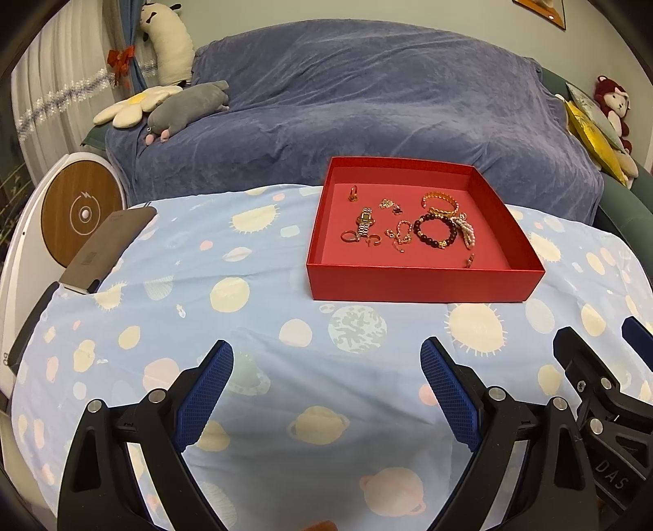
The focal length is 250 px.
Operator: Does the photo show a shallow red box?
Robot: Yes.
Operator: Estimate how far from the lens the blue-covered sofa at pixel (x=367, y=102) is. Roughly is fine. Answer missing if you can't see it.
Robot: 84 centimeters.
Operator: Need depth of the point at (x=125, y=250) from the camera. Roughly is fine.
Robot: 32 centimeters.
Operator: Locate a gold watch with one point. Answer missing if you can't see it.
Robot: (x=365, y=220)
